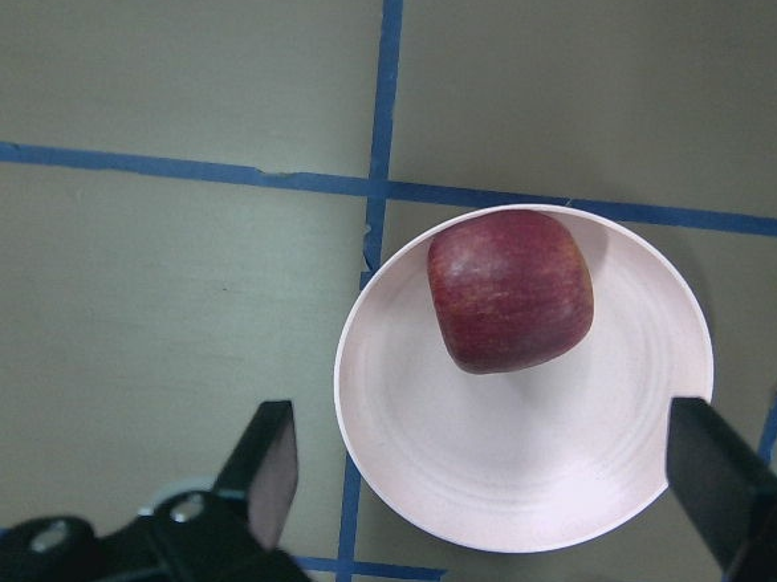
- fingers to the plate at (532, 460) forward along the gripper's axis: 0.182 m.
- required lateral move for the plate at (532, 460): Right.
